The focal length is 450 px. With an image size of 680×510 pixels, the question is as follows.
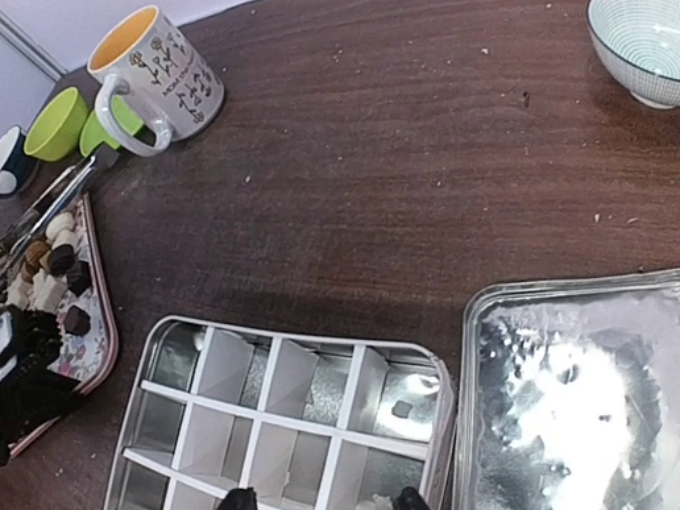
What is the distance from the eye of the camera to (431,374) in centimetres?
23.7

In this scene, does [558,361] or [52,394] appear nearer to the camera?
[558,361]

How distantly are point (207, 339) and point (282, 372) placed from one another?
50 millimetres

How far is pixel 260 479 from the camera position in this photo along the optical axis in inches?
8.25

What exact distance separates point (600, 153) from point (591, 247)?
0.070 metres

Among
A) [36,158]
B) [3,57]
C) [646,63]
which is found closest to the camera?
[646,63]

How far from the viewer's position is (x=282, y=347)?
0.749ft

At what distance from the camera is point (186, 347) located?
0.891ft

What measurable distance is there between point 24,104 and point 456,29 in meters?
0.813

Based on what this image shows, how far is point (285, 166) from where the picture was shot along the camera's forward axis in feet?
1.158

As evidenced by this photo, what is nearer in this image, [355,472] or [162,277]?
[355,472]

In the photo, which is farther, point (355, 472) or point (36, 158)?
point (36, 158)

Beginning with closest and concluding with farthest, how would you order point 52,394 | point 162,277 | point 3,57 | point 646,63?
1. point 646,63
2. point 52,394
3. point 162,277
4. point 3,57

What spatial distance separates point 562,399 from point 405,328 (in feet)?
0.327

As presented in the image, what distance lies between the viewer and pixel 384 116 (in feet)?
1.107

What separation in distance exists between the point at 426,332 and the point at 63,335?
337mm

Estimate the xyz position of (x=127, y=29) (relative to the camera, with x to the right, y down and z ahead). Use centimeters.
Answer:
(-20.6, -22.4, 36.8)

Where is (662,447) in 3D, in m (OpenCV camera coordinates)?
(0.166, 0.096, 0.173)

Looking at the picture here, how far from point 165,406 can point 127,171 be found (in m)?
0.290

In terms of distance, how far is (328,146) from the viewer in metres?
0.345

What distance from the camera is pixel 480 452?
212 mm

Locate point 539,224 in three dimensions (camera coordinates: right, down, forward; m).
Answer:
(0.122, -0.019, 0.255)

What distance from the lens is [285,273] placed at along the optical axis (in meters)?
0.308
